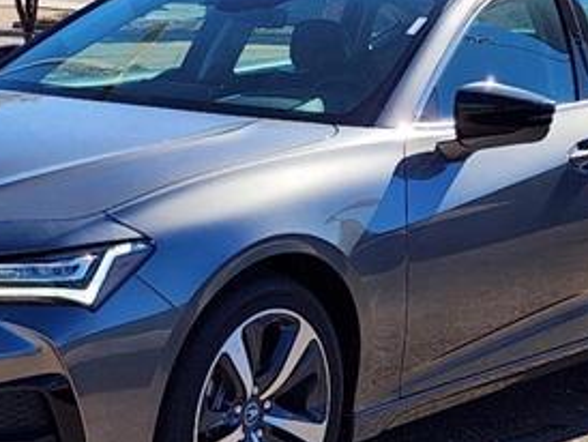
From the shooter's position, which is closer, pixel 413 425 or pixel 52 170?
pixel 52 170

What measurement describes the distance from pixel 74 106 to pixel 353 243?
3.36 ft

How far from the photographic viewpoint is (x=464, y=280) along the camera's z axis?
15.0 feet

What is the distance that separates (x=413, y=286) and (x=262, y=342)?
572 millimetres

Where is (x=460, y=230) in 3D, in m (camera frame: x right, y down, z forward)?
(0.48, 0.03, 4.54)

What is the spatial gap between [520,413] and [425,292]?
1367 mm

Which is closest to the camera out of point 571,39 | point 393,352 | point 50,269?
point 50,269

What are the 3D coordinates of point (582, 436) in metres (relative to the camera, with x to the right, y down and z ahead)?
(1.00, 0.75, 5.41)

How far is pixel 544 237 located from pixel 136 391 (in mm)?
1735

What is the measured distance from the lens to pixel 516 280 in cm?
480

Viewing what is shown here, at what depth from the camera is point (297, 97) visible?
185 inches

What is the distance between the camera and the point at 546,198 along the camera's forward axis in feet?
16.0

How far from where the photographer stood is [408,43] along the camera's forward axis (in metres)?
4.79

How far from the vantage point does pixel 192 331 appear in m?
3.80

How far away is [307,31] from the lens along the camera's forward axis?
4979mm

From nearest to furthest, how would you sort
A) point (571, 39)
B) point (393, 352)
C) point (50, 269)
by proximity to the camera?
1. point (50, 269)
2. point (393, 352)
3. point (571, 39)

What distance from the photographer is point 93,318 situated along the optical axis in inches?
140

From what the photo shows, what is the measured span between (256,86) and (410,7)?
588mm

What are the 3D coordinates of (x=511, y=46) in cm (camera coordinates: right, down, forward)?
(71, -57, 513)

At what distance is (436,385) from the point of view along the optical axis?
4.62 meters

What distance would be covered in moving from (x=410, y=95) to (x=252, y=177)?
80 centimetres

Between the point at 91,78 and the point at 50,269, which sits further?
the point at 91,78
